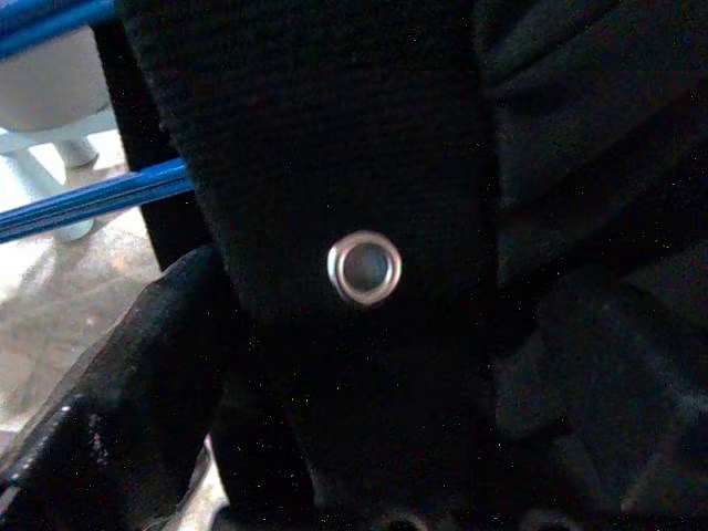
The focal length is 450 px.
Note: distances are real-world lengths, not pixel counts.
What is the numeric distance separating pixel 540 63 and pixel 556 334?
50mm

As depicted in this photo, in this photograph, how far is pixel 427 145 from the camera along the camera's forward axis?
72 millimetres

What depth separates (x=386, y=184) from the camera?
73 millimetres

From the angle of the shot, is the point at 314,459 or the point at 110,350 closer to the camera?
the point at 110,350

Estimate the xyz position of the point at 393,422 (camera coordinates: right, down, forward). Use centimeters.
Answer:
(0.8, 3.4, 9.3)

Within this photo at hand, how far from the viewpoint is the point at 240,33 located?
0.206 ft

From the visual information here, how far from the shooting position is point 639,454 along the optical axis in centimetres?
6.4

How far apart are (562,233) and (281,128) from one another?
0.057m

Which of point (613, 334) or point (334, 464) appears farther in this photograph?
point (334, 464)

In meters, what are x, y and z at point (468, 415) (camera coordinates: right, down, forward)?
(0.024, 0.033, 0.095)

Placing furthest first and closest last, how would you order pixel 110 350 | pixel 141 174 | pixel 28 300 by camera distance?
1. pixel 28 300
2. pixel 141 174
3. pixel 110 350

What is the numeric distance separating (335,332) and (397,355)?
1.3 centimetres

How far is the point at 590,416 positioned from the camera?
7.7cm

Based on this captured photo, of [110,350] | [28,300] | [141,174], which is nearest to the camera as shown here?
[110,350]

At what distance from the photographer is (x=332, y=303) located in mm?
80

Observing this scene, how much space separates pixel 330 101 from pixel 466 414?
69 mm

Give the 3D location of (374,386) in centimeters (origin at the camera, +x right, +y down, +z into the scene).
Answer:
(0.4, 2.5, 8.8)

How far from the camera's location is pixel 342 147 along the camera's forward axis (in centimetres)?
6.9

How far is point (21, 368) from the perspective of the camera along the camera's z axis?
0.798m

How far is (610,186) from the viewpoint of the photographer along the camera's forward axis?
0.081 meters

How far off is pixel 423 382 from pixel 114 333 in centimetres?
5.6

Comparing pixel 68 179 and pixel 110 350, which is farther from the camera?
pixel 68 179
